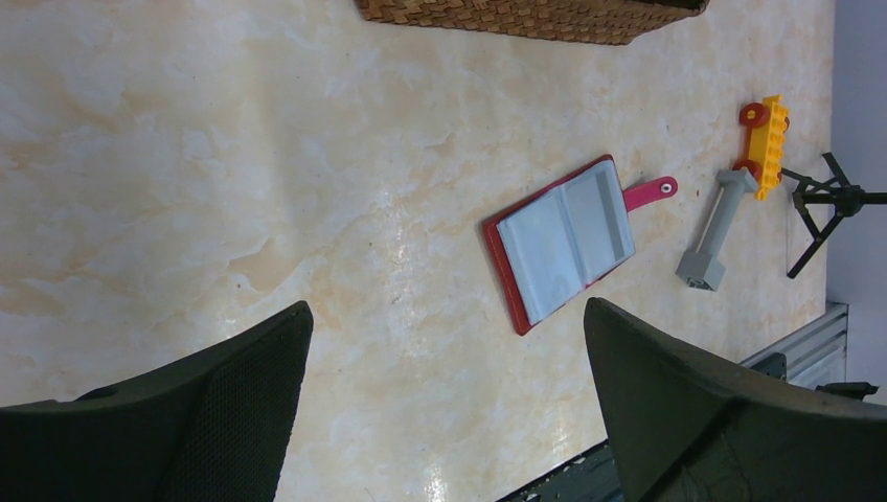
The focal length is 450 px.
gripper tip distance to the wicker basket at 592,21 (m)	0.280
